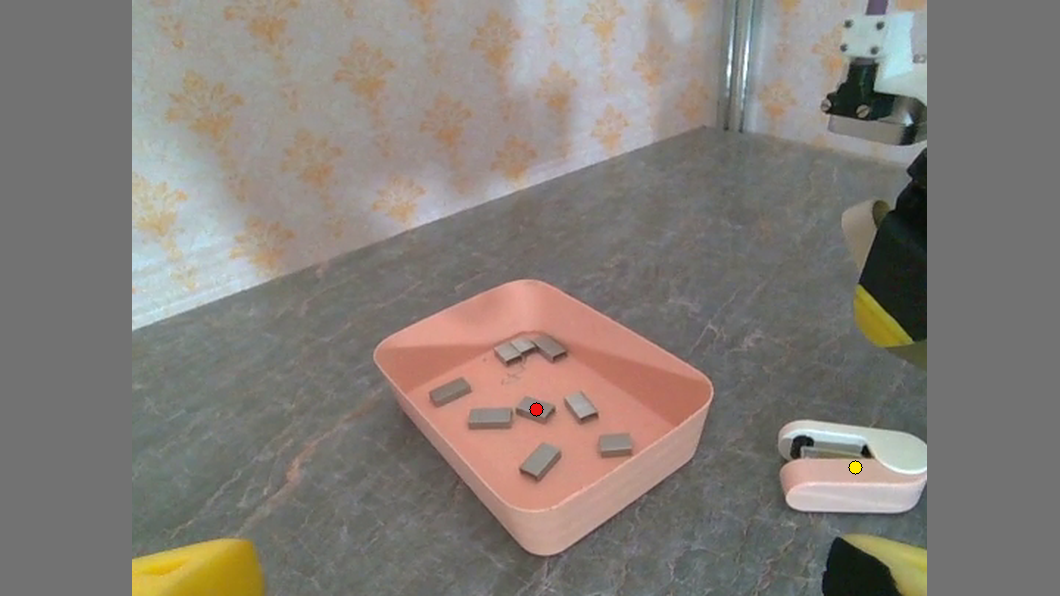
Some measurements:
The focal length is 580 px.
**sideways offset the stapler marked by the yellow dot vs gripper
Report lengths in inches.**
Right: 6.0 inches

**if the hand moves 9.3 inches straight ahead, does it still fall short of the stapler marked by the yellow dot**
No

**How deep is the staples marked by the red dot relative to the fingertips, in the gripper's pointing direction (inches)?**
9.3 inches

